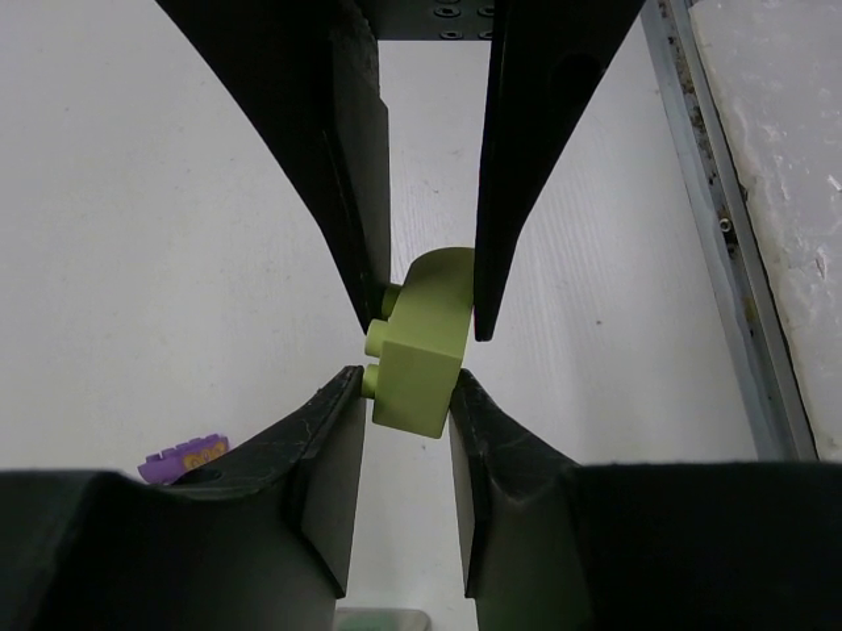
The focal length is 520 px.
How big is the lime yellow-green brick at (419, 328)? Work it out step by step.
Real size ≈ 5.1 cm
Edge pixels: (394, 428), (439, 249)
Size in the image = √((439 - 394)² + (428 - 249)²) = 185 px
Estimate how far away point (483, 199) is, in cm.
10.4
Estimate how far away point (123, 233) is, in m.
0.466
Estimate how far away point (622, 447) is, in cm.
34.5
